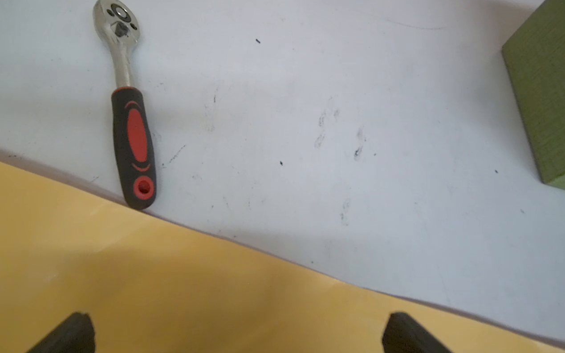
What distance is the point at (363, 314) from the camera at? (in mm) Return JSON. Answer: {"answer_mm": 151}
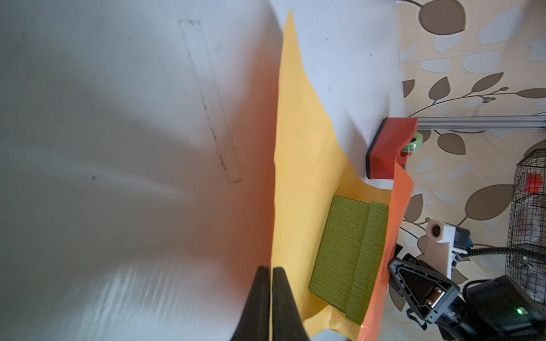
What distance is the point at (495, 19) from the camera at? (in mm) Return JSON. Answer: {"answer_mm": 409}
